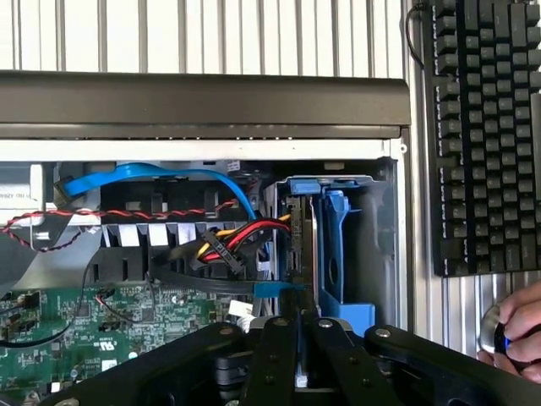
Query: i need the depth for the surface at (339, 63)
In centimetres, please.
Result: 36.1cm
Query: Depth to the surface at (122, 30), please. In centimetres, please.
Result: 33.8cm
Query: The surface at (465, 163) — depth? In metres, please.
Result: 0.341m
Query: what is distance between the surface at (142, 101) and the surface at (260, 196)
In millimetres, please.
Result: 139mm
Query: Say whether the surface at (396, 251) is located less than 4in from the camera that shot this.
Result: No
